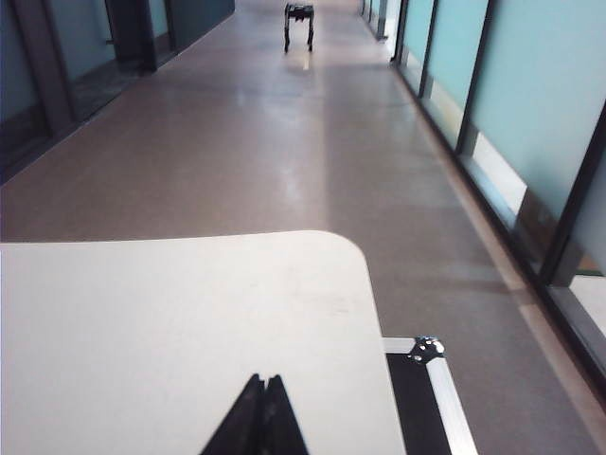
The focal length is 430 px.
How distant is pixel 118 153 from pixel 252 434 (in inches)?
94.99

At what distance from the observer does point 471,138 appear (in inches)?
84.32

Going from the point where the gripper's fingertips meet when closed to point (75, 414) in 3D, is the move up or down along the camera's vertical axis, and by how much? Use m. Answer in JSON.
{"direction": "down", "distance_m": 0.070}

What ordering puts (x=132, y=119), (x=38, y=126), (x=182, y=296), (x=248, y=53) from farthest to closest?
(x=248, y=53) > (x=132, y=119) > (x=38, y=126) > (x=182, y=296)

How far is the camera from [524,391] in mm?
1113

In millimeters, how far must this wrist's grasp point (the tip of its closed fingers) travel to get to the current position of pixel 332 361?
193

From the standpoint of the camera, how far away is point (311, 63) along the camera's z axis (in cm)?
391.3

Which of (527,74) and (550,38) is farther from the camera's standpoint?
(527,74)

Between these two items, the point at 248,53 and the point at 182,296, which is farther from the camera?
the point at 248,53

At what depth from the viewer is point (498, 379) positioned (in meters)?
1.141

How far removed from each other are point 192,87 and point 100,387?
3.239 m

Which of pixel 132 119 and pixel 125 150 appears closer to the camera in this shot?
pixel 125 150

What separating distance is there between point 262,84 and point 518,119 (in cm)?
217.5

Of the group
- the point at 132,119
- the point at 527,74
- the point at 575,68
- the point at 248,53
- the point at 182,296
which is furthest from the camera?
the point at 248,53

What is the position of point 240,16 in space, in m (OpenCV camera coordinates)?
(-0.895, -2.778, 5.741)

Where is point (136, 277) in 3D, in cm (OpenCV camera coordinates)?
(-13.8, 4.1, 34.7)

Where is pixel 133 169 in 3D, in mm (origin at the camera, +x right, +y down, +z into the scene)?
(-852, -277, 2100)

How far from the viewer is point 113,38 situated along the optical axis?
2851 mm

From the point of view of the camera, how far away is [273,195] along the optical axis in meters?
1.933

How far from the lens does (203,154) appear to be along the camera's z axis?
89.57 inches

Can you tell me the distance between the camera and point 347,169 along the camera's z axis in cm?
217.7

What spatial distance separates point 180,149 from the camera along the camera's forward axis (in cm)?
231.0

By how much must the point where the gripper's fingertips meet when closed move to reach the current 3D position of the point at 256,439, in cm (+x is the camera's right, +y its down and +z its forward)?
(-0.1, 0.4, -1.2)

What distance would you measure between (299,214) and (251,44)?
11.073 ft

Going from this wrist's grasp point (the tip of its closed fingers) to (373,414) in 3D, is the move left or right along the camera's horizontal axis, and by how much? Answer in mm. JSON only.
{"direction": "right", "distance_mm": 46}

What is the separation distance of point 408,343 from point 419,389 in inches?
2.92

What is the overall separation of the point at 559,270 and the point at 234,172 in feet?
4.699
